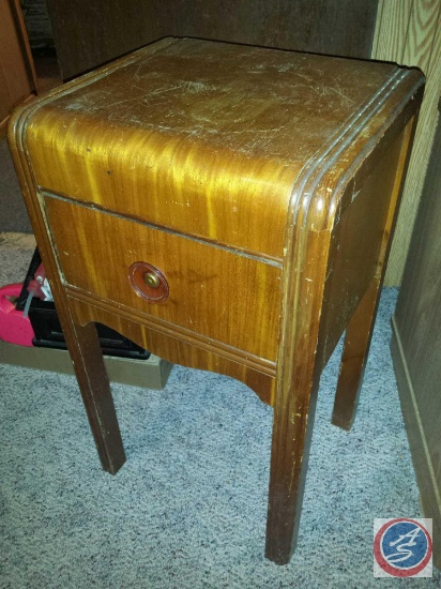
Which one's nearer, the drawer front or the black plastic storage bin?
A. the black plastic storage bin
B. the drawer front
B
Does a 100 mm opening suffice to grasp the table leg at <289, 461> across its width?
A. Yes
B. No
A
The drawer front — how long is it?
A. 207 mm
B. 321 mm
B
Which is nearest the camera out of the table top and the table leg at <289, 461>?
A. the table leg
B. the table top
B
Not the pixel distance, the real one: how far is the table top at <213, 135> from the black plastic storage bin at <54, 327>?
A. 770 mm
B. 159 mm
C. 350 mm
A
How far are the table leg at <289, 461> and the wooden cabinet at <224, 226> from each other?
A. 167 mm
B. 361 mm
B
